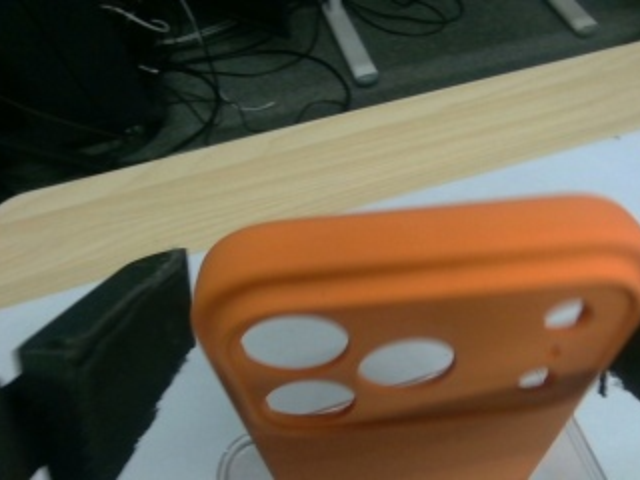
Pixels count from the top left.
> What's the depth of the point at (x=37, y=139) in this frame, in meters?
roughly 1.130 meters
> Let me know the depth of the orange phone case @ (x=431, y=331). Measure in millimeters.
roughly 71 millimeters
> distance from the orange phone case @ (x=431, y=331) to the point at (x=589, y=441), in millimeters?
roughly 163 millimeters
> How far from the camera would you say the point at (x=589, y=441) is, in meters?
roughly 0.179 meters
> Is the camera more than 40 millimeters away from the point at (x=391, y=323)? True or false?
true
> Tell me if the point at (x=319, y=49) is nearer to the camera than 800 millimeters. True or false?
false
